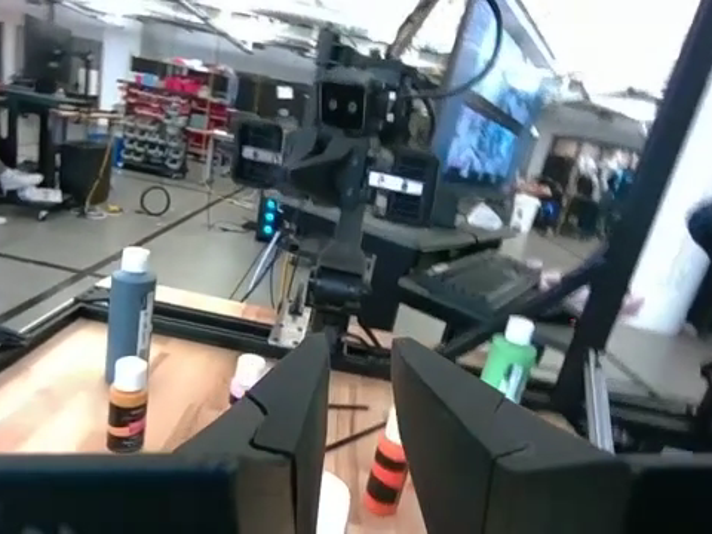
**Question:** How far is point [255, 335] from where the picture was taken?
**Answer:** 710 mm

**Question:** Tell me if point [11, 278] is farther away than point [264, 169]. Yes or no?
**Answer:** yes

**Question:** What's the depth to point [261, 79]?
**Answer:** 4659 mm

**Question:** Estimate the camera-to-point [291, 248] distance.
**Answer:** 1295 mm

